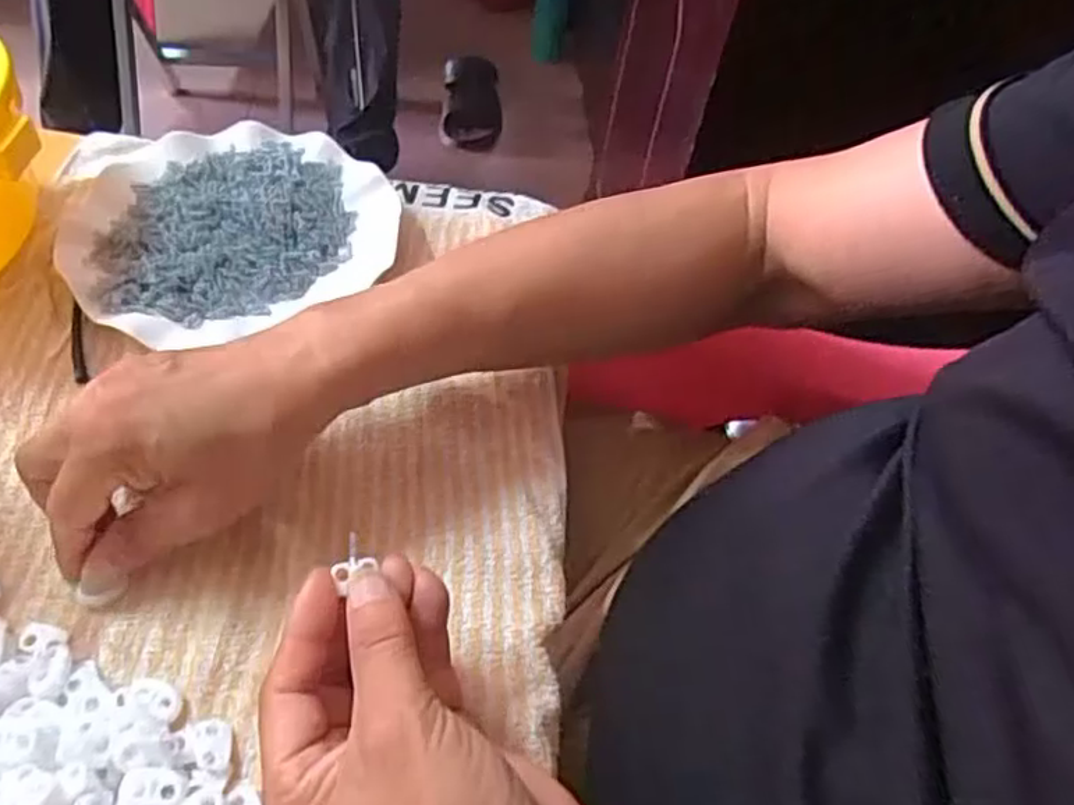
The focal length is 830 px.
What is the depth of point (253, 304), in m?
0.49
